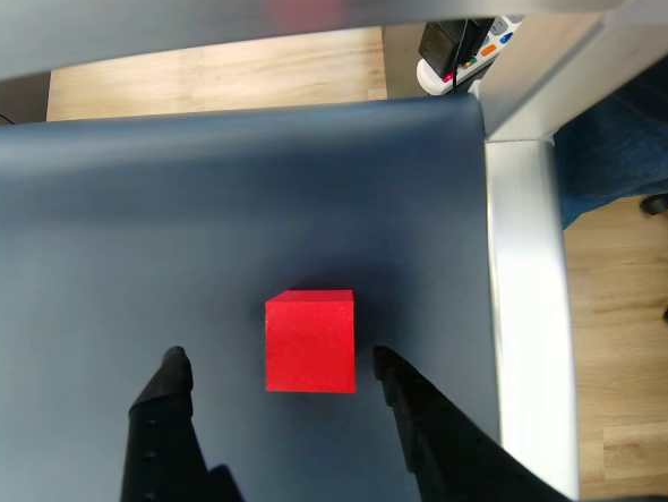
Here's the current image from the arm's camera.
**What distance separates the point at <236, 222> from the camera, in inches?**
6.2 in

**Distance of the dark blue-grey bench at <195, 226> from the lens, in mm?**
157 mm

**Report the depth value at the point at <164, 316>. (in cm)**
15.9 cm

